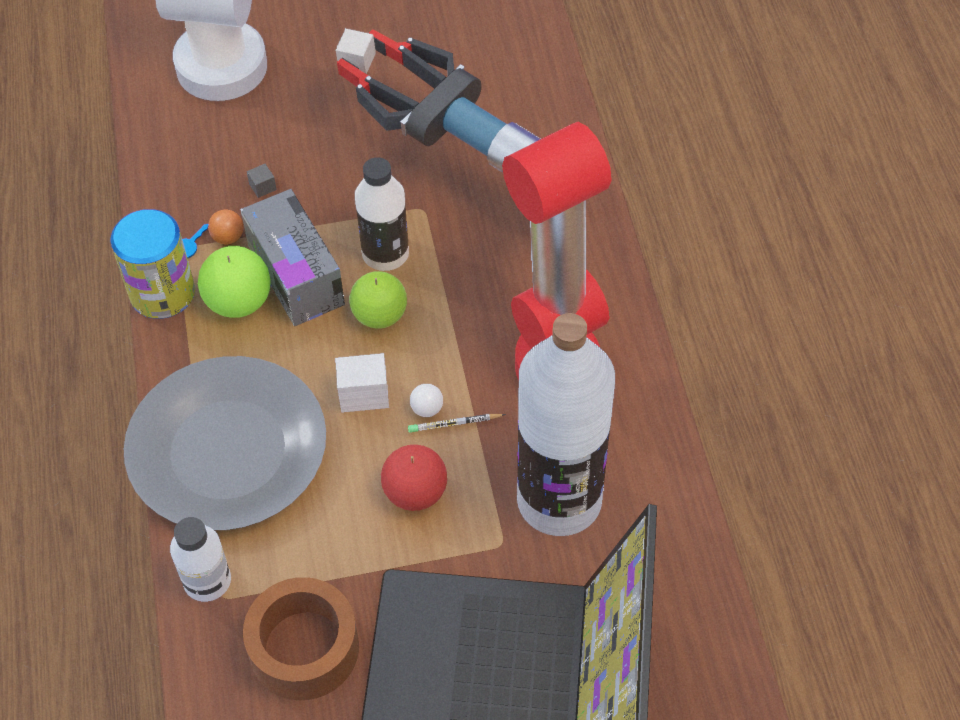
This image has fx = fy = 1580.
depth to the bottle near x=381, y=217:
1.7 metres
lens-to-block near x=362, y=382 distance:
1.7 metres
the block near x=362, y=382 ↔ the bottle near x=381, y=217 distance:
0.2 metres
nearer of the plate near x=225, y=442 and the spot at x=719, y=71:
The plate near x=225, y=442
range to the cube near x=357, y=49:
1.8 metres
